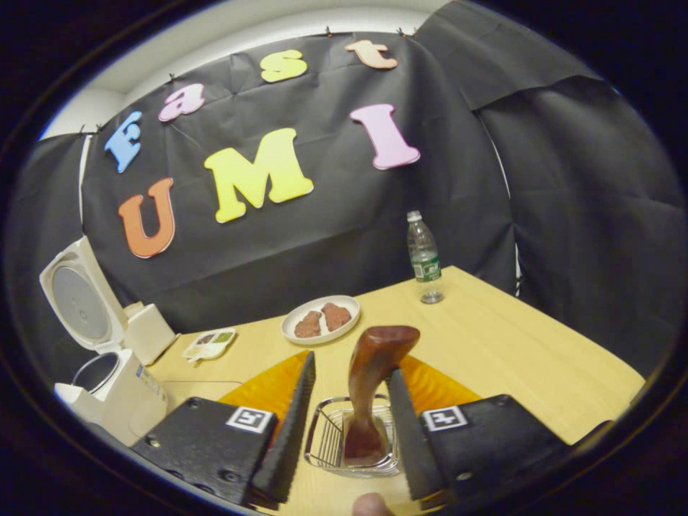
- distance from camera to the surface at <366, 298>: 66 cm.
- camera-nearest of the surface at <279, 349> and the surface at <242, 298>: The surface at <279, 349>.
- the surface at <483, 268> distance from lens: 81 cm.
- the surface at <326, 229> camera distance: 73 cm.
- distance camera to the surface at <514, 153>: 59 cm.
